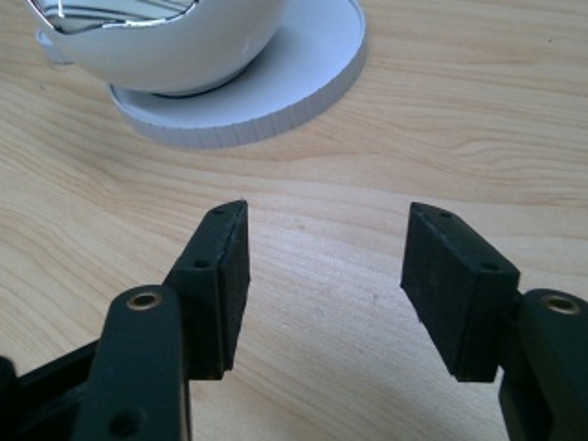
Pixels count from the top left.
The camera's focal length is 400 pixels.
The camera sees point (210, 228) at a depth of 0.092 metres.
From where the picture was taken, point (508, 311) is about 0.075 metres away.
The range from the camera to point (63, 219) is 0.209 metres.
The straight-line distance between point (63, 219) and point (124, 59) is 0.089 metres.
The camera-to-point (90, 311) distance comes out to 0.174 metres.
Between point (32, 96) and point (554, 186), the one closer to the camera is point (554, 186).
